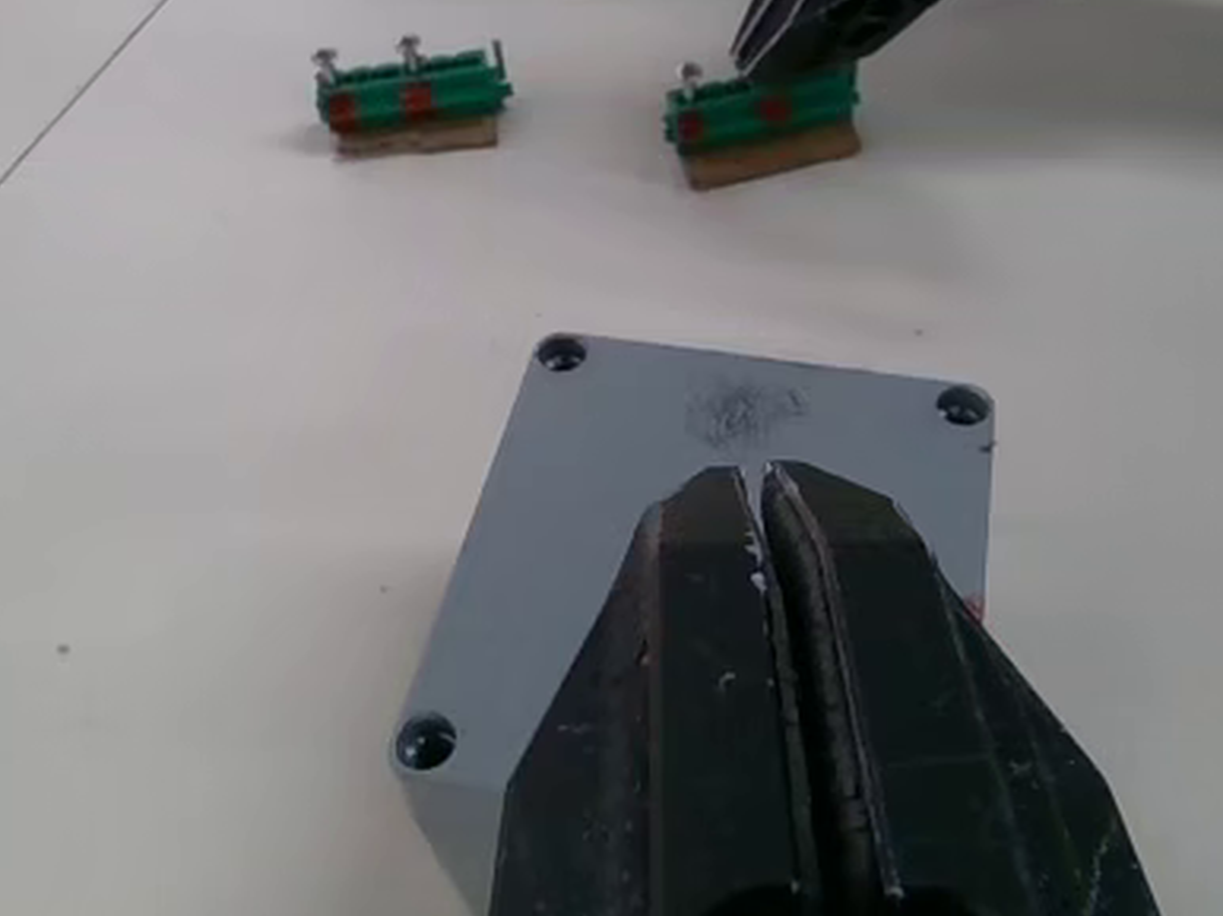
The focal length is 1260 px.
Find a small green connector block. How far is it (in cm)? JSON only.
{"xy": [736, 128], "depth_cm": 30.2}
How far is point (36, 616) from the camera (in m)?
0.245
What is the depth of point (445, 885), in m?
0.203
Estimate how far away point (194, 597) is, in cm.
24.4
